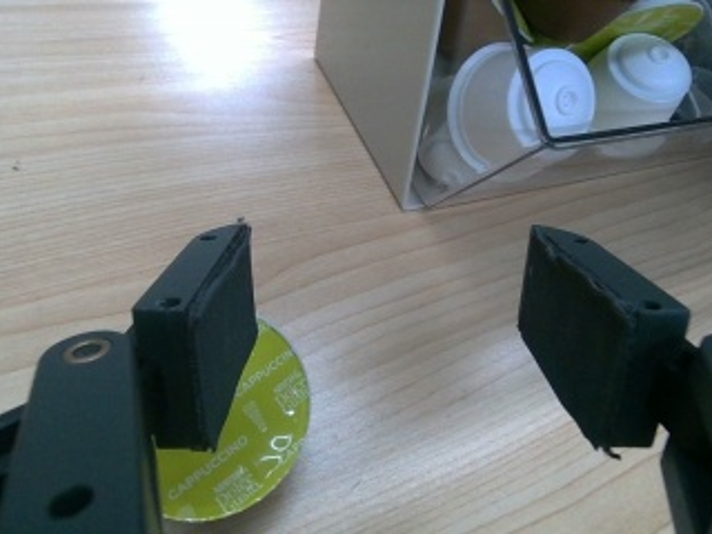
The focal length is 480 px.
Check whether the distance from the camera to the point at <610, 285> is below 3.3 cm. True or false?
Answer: false
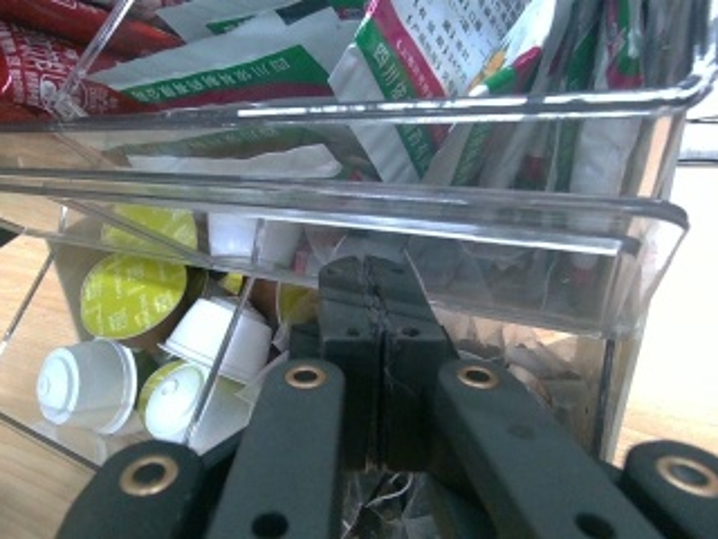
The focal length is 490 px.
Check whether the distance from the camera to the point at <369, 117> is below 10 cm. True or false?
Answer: true
